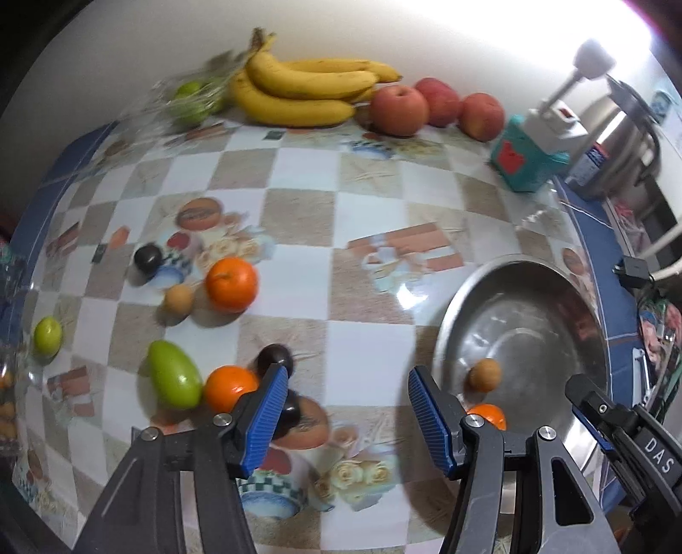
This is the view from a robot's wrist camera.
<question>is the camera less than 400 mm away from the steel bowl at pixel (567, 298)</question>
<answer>Yes</answer>
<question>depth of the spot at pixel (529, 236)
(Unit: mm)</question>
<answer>247</answer>
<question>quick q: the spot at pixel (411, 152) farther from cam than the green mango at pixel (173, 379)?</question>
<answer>Yes</answer>
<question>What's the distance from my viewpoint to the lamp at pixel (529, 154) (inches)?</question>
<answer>8.6</answer>
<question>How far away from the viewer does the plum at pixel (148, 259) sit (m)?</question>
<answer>0.173</answer>
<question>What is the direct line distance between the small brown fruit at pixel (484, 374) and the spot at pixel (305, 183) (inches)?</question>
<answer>8.9</answer>
